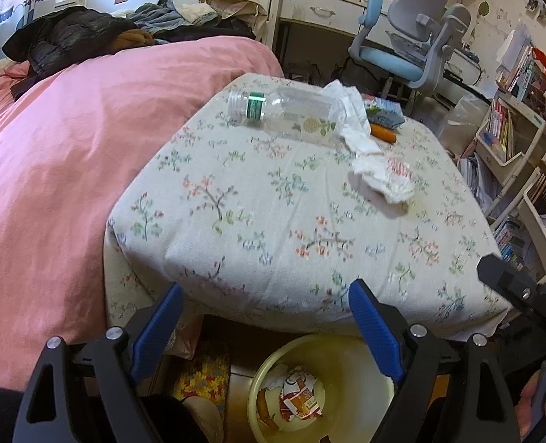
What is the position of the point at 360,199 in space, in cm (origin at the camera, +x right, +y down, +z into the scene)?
(9.6, -2.4, 24.7)

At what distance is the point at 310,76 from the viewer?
52.46 inches

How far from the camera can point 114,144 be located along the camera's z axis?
0.213m

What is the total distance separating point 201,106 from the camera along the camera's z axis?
339mm

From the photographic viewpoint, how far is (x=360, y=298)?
0.094 metres

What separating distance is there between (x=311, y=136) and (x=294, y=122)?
0.031 meters

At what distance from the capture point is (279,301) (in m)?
0.177

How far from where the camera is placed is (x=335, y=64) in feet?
4.577

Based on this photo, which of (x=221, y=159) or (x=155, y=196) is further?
(x=221, y=159)

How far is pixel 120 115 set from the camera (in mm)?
232

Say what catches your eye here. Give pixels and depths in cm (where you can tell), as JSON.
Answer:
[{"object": "pink duvet", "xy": [54, 148]}, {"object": "yellow bin", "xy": [347, 352], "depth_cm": 33.1}]

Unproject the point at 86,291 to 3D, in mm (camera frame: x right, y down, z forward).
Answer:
(-162, 61, 153)

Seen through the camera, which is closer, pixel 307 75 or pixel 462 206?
pixel 462 206

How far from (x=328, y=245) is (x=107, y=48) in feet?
3.105

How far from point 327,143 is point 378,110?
0.148 metres

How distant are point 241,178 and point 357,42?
3.100ft

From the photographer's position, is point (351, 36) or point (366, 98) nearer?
point (366, 98)

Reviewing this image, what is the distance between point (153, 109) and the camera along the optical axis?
0.269 metres
